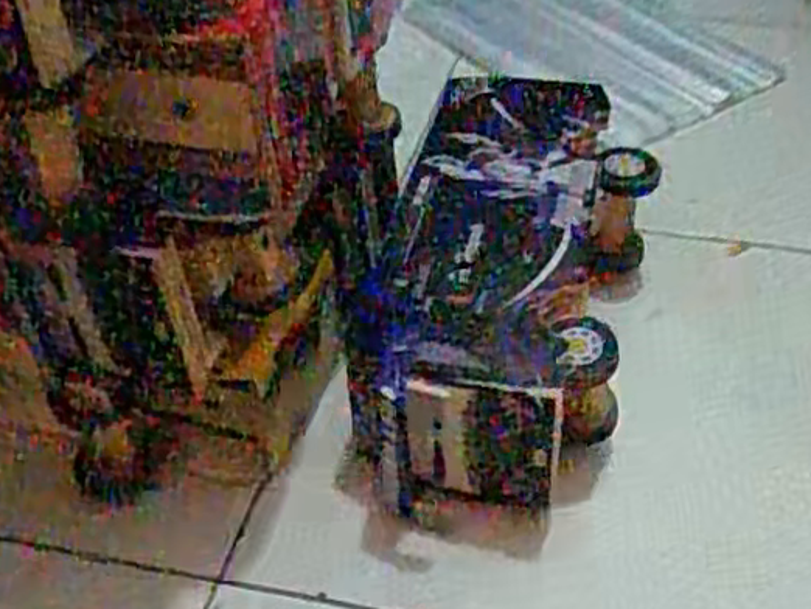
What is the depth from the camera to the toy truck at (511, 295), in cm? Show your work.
Opposite edges: (523, 78), (442, 532)
True size parallel to the image plane: about 32.1 cm
Apparent size = sqrt((523 - 442)^2 + (532 - 78)^2) = 461 px
Focal length: about 1040 px
Depth = focal length * true size / apparent size = 1040 * 32.1 / 461 = 72.4 cm
